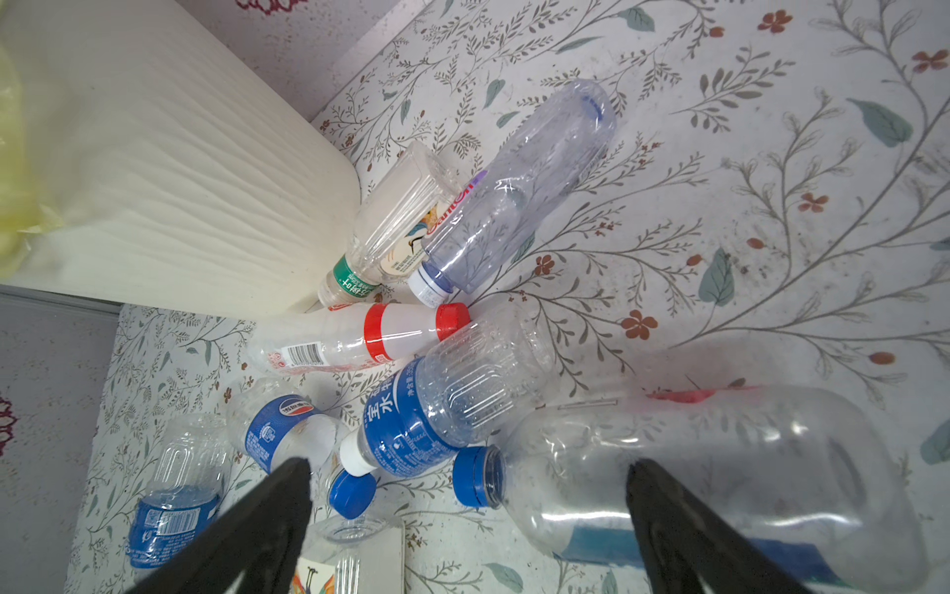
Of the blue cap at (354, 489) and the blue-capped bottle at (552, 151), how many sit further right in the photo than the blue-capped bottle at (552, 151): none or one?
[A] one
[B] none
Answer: [B]
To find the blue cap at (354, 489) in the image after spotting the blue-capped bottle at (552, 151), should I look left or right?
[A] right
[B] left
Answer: [B]
